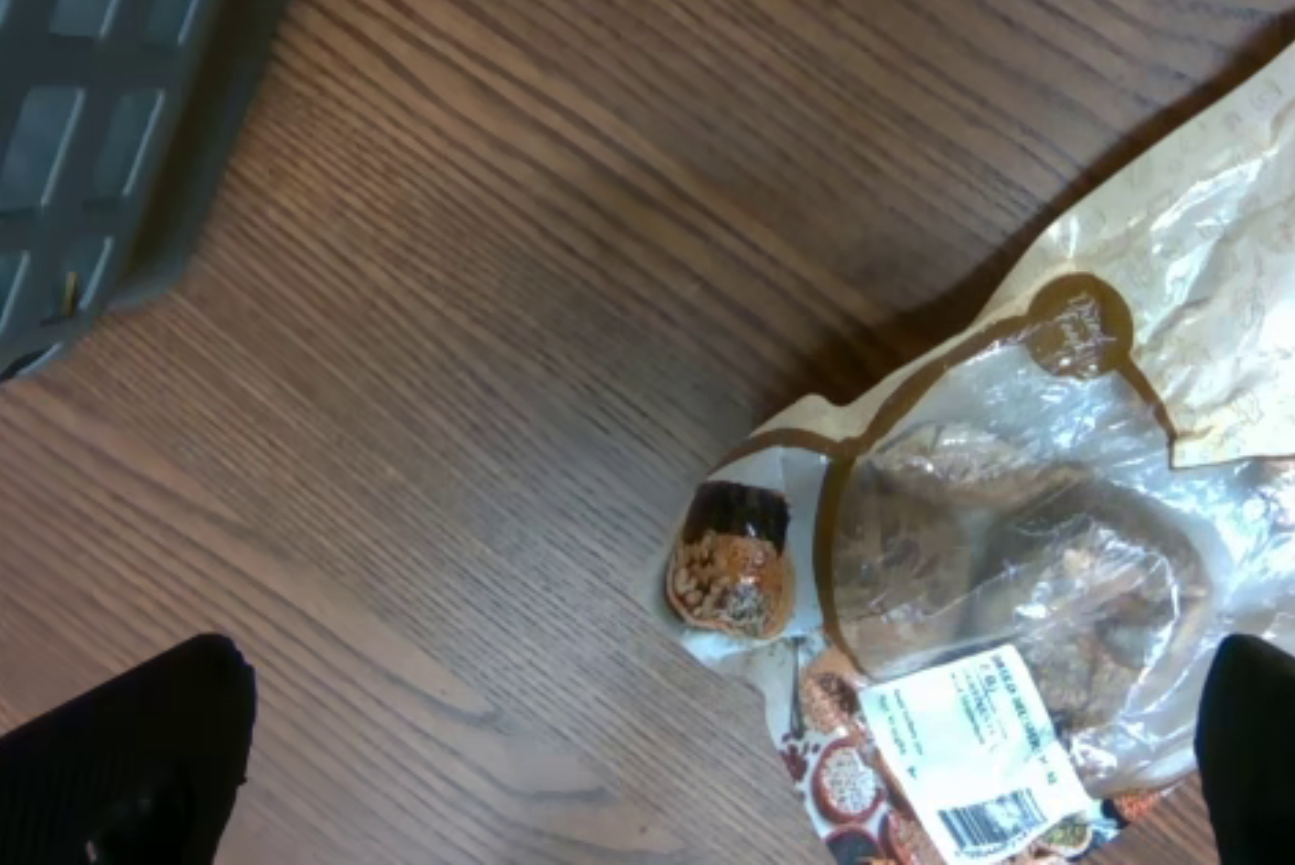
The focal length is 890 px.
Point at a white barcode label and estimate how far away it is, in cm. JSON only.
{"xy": [983, 770], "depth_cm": 20.9}
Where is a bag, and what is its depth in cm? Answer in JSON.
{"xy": [1120, 509], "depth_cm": 19.5}
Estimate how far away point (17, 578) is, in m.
0.294
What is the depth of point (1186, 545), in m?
0.193
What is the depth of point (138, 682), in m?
0.078
